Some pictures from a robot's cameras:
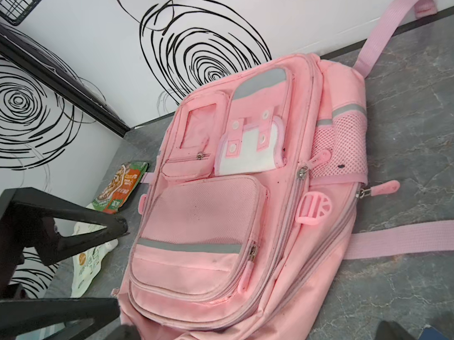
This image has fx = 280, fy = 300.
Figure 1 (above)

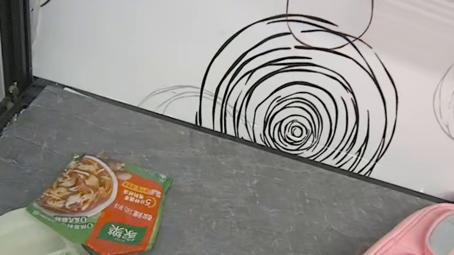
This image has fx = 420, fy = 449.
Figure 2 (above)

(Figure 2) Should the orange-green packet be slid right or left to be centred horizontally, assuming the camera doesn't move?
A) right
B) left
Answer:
A)
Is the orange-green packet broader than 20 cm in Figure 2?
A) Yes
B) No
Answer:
B)
